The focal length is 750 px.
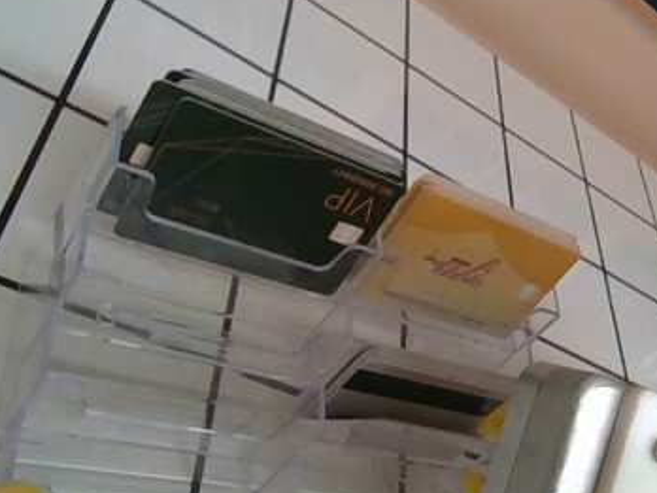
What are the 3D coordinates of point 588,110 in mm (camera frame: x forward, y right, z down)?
(708, 254, -133)

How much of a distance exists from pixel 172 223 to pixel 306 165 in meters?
0.05

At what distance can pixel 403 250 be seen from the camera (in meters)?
0.28

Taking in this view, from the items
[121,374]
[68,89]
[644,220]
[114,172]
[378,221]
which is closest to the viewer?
[114,172]

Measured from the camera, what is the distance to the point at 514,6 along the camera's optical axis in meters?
0.65

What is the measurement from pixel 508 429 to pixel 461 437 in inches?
6.38

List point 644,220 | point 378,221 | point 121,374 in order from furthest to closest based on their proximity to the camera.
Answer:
point 644,220
point 121,374
point 378,221

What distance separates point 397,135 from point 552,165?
0.18 metres

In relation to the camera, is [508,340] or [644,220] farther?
[644,220]

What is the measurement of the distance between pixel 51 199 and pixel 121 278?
4.4cm

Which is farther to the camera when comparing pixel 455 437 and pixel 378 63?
pixel 378 63

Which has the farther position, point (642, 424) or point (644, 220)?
point (644, 220)

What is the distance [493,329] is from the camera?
1.071 feet

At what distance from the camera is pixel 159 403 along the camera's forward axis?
0.988 feet

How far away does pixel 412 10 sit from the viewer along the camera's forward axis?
0.61 meters

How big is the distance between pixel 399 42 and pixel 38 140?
1.027 ft

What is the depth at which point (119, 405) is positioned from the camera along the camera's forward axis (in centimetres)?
29.2

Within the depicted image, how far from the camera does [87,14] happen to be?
1.291 ft

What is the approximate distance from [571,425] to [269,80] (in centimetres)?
34.3

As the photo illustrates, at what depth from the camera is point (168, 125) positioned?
0.23 m

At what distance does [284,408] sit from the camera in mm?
333

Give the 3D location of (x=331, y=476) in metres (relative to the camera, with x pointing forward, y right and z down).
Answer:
(0.326, 0.002, 0.100)

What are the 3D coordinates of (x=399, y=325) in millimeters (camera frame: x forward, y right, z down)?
(309, 30, 33)
